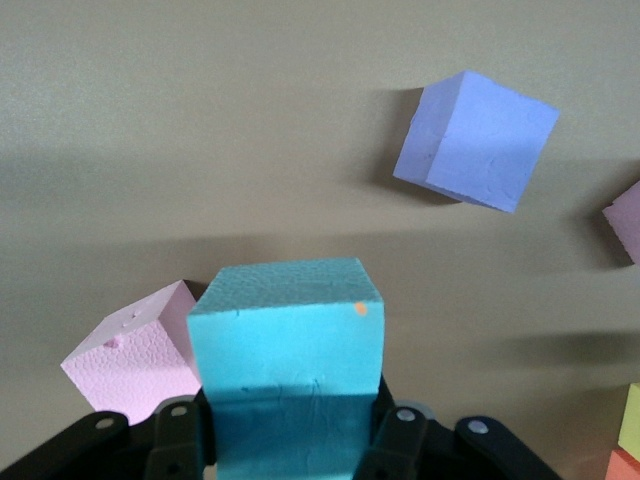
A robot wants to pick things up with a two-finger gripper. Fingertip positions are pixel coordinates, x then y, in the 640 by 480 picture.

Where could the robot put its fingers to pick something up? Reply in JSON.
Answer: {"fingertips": [[457, 212], [460, 65]]}

